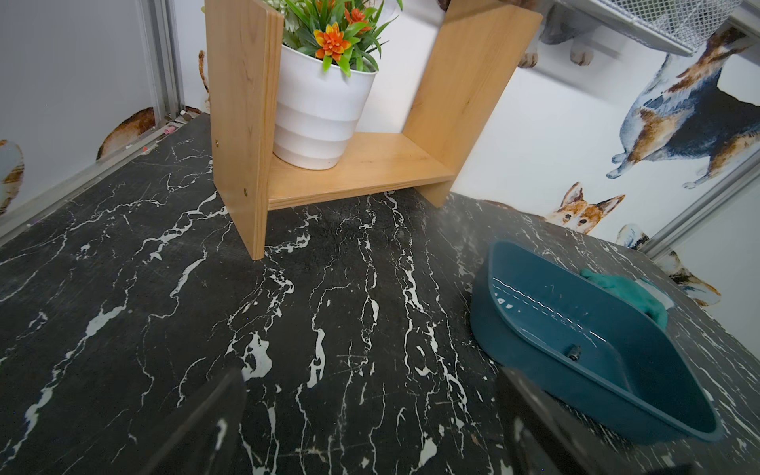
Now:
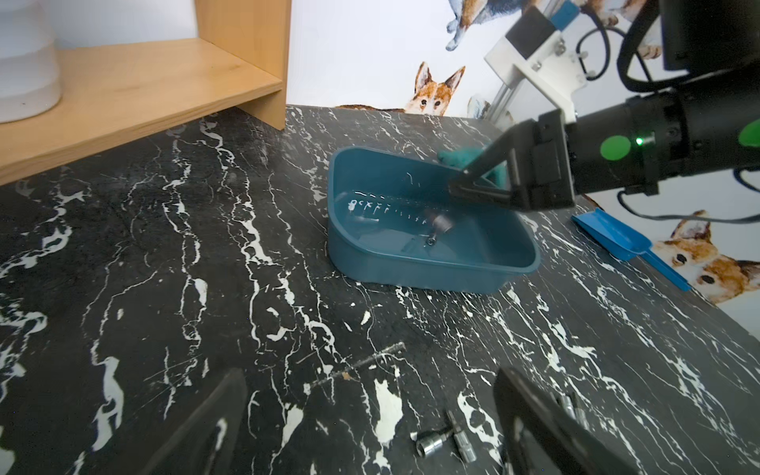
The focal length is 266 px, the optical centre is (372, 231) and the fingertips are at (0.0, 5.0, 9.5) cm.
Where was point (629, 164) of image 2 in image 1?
out of view
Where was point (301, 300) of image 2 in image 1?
[443, 352]
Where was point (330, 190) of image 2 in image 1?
[489, 271]
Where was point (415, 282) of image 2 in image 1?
[552, 385]
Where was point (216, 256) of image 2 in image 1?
[386, 288]
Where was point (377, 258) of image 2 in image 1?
[525, 344]
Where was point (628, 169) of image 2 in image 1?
out of view
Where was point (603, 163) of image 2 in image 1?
out of view
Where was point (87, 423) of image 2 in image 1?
[306, 366]
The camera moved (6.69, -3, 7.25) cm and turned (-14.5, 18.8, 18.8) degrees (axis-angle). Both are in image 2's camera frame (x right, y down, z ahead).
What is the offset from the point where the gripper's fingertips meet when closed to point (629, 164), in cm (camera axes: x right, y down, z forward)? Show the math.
Match in image 1: out of view, so can't triangulate
Estimated depth ≈ 19.3 cm
Right of the camera ≈ 18.8 cm
Down from the camera ≈ -4.6 cm
Offset = (right, down, depth) - fingertips = (18.8, -4.6, 19.3) - (0.0, 5.0, 9.5) = (18.8, -9.6, 9.8) cm
If I closed now, would that point be between the fingertips? no
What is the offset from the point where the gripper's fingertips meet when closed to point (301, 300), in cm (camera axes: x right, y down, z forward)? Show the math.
Match in image 1: (443, 352)
Lens distortion: small
Corrected for the turn = (443, 352) rotated by (14.5, -18.8, -18.8) degrees = (374, 263)
Parallax in x = 374 - 301 = 73 px
Pixels from centre = 374 - 372 = 2 px
Depth = (focal length × move right - pixels from centre × move ahead) / parallax = (266 × 6.69 - 2 × 7.25) / 73 = (1779.54 - 14.5) / 73 = 1765.04 / 73 = 24.2 cm
Right of the camera ≈ -6.4 cm
Down from the camera ≈ 5.9 cm
Offset = (right, down, depth) - fingertips = (-6.4, 5.9, 24.2) - (0.0, 5.0, 9.5) = (-6.4, 0.9, 14.7) cm
If I closed now, would that point be between the fingertips? no
